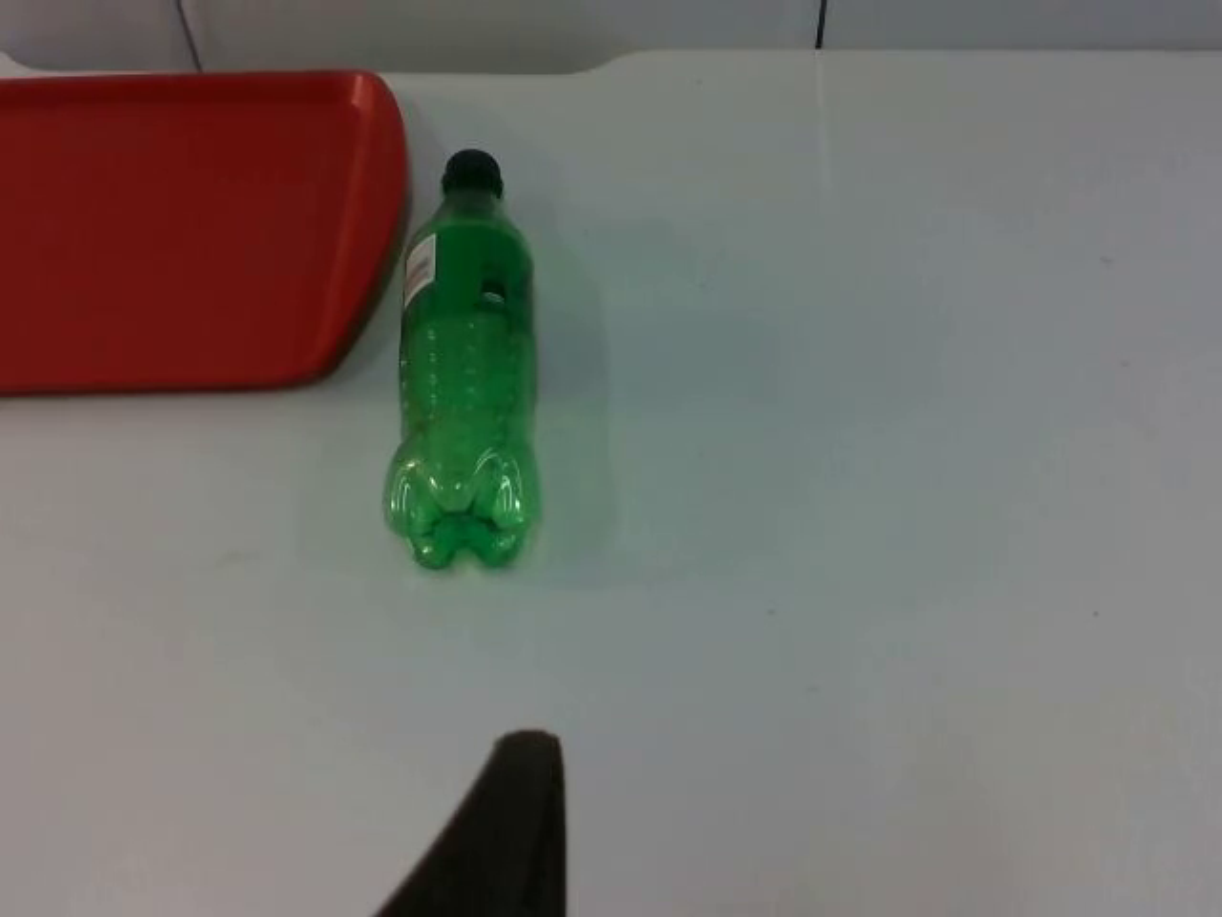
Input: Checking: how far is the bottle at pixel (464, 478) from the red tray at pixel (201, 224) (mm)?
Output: In the real scene, the bottle at pixel (464, 478) and the red tray at pixel (201, 224) are separated by 273 mm, point to point.
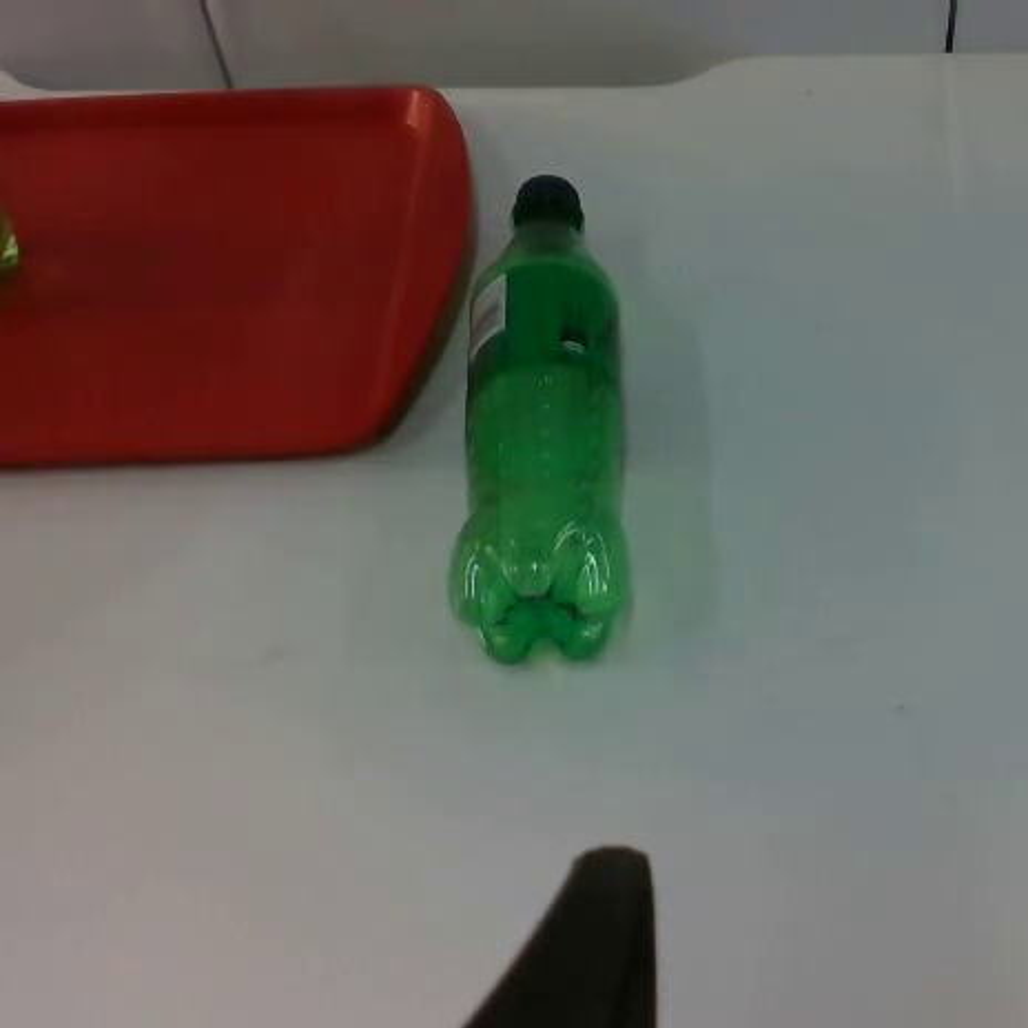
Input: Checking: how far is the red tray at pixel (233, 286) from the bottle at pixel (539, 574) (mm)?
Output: In the real scene, the red tray at pixel (233, 286) and the bottle at pixel (539, 574) are separated by 264 mm, point to point.
